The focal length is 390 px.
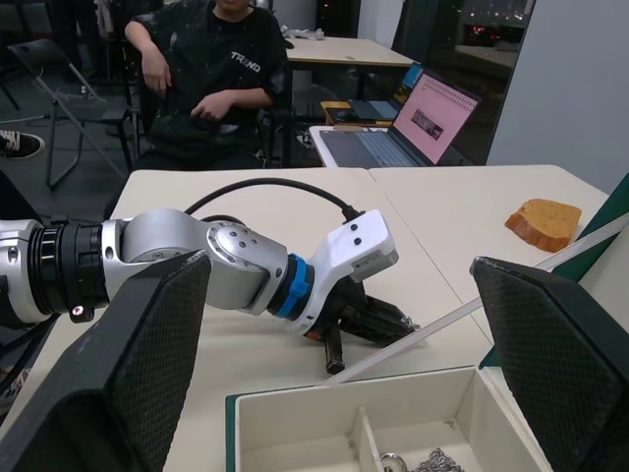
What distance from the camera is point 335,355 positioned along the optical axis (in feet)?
0.973

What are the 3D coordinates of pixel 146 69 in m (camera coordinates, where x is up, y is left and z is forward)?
(0.523, 0.524, 1.203)

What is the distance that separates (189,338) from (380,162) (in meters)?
1.023

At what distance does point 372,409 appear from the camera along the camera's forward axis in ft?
0.846

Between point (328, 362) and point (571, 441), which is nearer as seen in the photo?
point (571, 441)

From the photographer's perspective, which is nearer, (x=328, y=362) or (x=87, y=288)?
(x=87, y=288)

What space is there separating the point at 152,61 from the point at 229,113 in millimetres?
278

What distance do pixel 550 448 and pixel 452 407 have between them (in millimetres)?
225

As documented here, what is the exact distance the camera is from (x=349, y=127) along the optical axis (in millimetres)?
1290

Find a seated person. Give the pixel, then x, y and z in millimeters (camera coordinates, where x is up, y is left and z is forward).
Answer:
(212, 70), at (551, 335, 1279)

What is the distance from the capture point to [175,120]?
4.197 ft

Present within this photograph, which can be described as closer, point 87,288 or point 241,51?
point 87,288

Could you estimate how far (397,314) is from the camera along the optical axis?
33.2 centimetres

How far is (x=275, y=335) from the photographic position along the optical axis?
339mm

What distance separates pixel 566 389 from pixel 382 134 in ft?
4.097

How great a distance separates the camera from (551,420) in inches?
2.85

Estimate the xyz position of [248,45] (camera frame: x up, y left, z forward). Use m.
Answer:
(0.643, 0.221, 1.299)

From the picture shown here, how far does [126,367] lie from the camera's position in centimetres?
5.9
